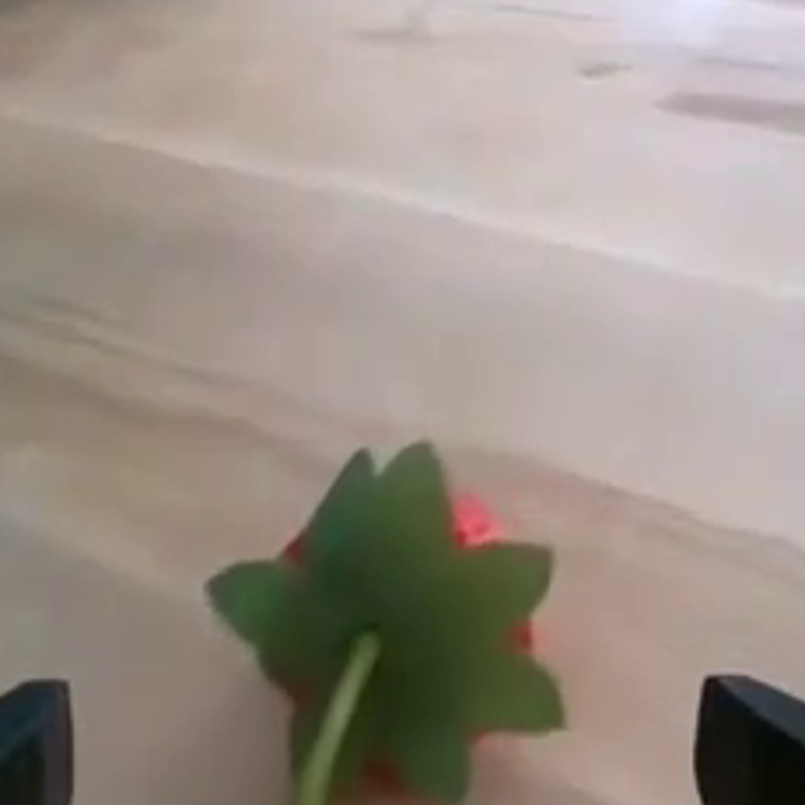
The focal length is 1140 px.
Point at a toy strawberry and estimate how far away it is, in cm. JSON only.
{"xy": [383, 614], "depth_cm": 12.1}
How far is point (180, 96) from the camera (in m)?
0.254
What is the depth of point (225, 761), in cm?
14.4
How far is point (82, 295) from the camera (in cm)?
21.3
